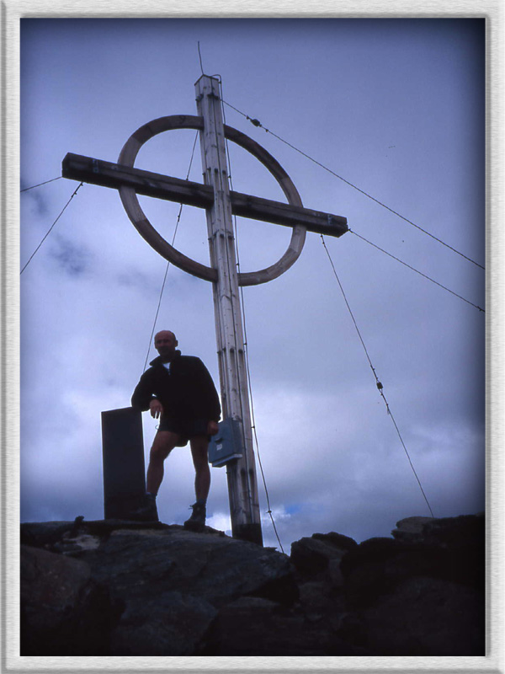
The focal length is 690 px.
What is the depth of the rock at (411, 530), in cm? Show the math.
Edges: (395, 526), (434, 524)
Actual span ~ 32.7 cm
Span in the image = sqrt((434 - 395)**2 + (526 - 524)**2) = 39 px
Distance = focal length * actual span / span in the image = 690 * 32.7 / 39 = 578.5 cm
